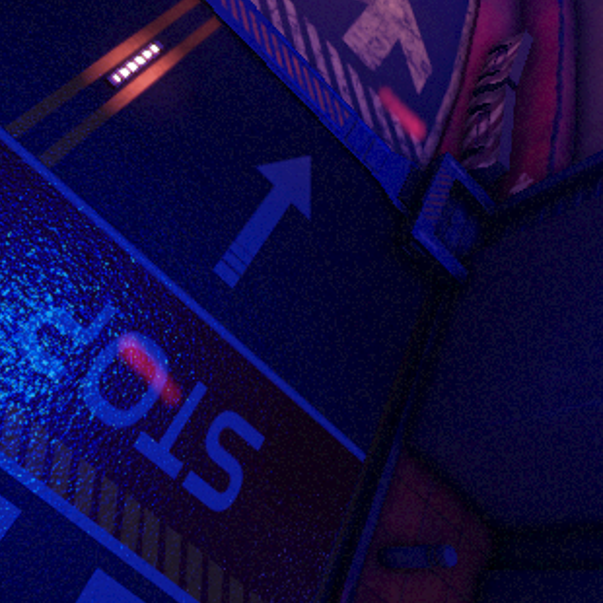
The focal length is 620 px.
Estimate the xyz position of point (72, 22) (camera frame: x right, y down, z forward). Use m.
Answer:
(-3.03, -3.72, 7.79)

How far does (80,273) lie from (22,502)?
7.70ft

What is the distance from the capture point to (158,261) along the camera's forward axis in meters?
7.54

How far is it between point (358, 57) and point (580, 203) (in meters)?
4.85

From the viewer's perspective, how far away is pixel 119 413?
22.1 feet

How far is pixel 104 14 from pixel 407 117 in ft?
20.1

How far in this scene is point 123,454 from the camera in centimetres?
665

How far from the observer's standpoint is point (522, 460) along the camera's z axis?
797 centimetres

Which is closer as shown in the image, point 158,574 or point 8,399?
point 8,399

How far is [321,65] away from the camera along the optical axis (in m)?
10.8

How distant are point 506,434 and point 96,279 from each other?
5.15m

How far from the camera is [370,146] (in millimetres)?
10730

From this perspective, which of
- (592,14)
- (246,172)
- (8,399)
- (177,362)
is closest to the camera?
(8,399)

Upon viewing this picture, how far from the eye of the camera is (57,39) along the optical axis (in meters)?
7.57

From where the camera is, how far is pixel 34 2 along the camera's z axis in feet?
24.6

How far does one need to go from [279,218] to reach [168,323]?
249 centimetres

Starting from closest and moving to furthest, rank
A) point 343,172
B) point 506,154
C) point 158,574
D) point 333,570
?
point 158,574 → point 333,570 → point 343,172 → point 506,154

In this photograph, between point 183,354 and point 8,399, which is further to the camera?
point 183,354

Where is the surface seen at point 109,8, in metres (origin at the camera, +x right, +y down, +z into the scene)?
(-2.69, -4.12, 8.23)

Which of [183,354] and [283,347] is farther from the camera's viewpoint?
[283,347]

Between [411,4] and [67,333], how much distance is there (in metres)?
11.1

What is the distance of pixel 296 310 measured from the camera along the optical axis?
865cm

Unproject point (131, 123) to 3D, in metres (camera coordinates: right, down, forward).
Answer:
(-2.23, -2.36, 7.89)
